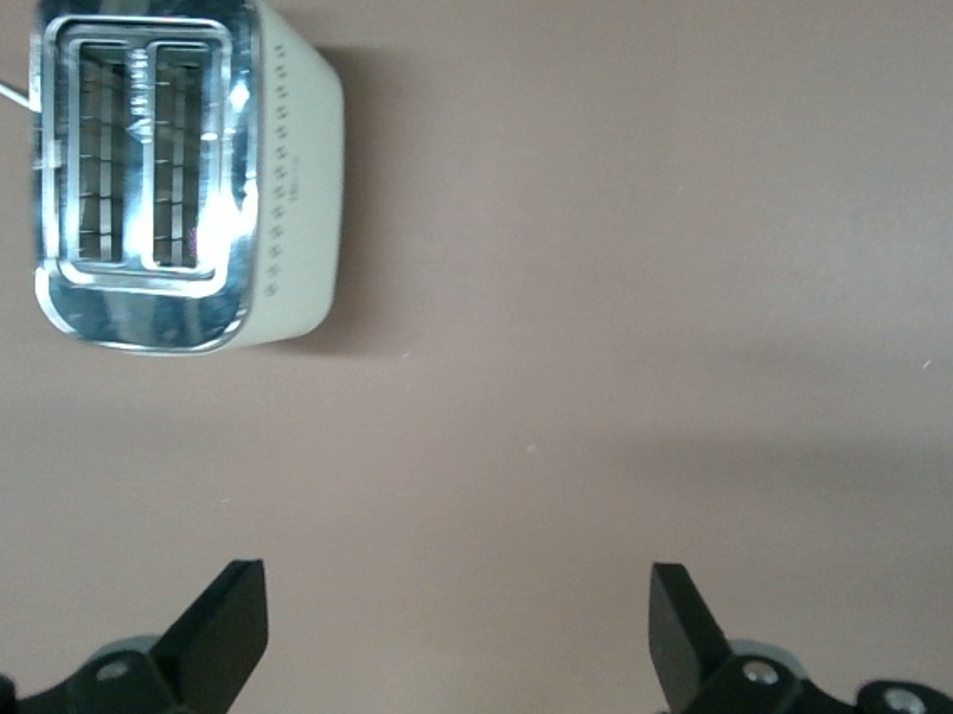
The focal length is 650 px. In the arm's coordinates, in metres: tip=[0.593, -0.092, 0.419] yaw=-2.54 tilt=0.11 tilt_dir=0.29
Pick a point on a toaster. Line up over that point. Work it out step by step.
Toaster: pixel (175, 155)
Where the gripper would land: (535, 398)
Error right in the picture ~ -0.236 m
Error up in the picture ~ 0.188 m
Picture right, in the arm's axes = (cos(yaw), sin(yaw)) = (cos(-2.54), sin(-2.54)) = (-0.824, -0.566)
Picture up, in the arm's axes = (-sin(yaw), cos(yaw)) = (0.566, -0.824)
Move = error right * picture right + error up * picture up = -0.236 * (-0.824, -0.566) + 0.188 * (0.566, -0.824) = (0.301, -0.021) m
New position = tip + move = (0.593, -0.092) + (0.301, -0.021) = (0.894, -0.113) m
Length of the move = sqrt(0.301**2 + (-0.021)**2) = 0.302 m
Lined up before moving (within 0.02 m)? 0.302 >= 0.02, so no
